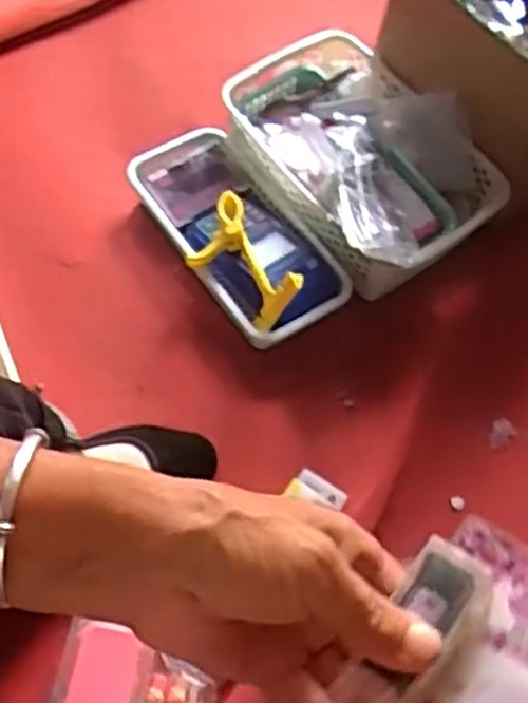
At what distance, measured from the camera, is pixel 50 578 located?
282 mm

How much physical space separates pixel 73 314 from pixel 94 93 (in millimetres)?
296

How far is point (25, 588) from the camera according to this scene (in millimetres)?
283

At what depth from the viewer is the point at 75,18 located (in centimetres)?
106.6

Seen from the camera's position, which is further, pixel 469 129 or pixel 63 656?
pixel 469 129

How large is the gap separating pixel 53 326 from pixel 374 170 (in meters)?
0.377

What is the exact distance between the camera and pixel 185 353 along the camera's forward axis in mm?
870

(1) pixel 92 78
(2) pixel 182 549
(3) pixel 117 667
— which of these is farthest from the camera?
(1) pixel 92 78

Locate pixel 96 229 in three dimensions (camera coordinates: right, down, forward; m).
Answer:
(-0.185, -0.135, 0.903)

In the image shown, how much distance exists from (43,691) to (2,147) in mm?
577

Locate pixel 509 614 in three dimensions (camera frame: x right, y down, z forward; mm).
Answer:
(91, 98, 318)

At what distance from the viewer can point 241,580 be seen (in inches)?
11.00

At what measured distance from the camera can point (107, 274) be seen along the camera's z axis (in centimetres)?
88.9

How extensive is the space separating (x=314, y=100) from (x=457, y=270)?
0.857 ft

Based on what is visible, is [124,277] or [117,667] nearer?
[117,667]

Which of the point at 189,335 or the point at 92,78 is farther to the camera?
the point at 92,78

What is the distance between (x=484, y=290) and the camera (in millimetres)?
903

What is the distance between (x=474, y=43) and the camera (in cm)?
91.4

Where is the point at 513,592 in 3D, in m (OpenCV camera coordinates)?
(0.094, 0.091, 0.324)

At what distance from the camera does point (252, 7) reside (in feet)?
3.826

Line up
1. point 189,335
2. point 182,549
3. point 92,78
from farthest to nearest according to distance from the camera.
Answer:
1. point 92,78
2. point 189,335
3. point 182,549

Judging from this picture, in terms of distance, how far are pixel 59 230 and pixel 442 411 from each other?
45.1 cm

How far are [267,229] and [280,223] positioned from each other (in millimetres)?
21
